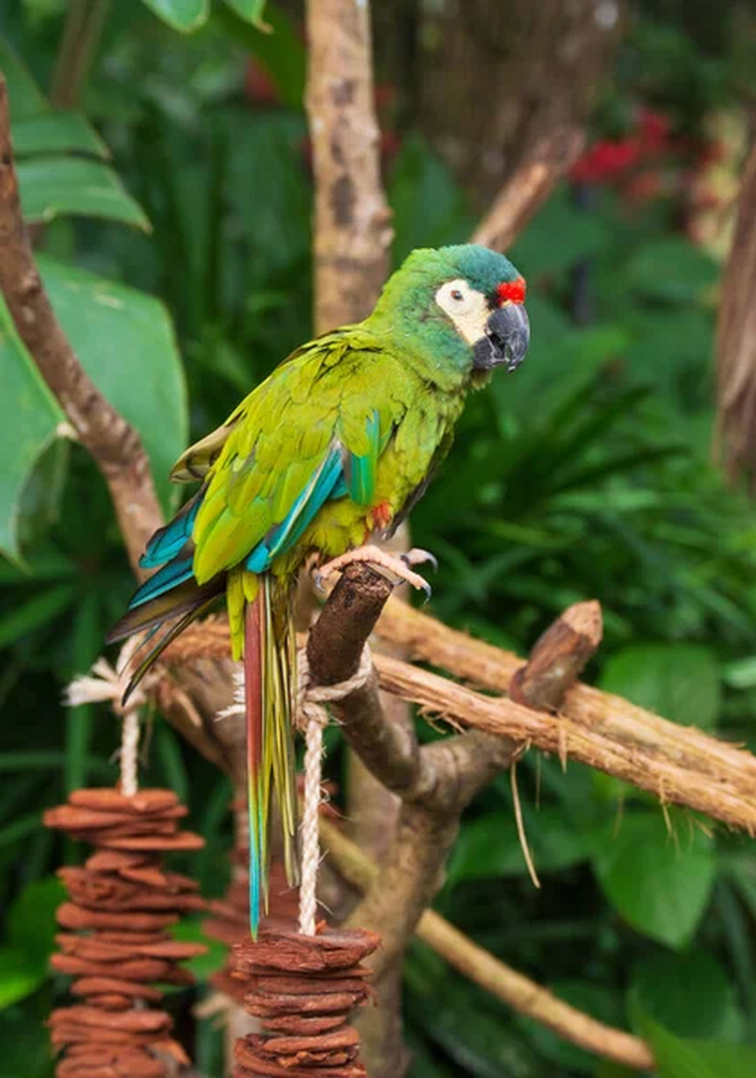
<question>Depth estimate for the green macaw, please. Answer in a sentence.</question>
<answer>Seen from the camera, the green macaw lies at a depth of 42.3 inches.</answer>
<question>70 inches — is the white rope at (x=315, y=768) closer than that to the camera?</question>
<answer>Yes.</answer>
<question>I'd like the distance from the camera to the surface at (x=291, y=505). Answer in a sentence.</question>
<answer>The depth at the surface at (x=291, y=505) is 42.1 inches.</answer>
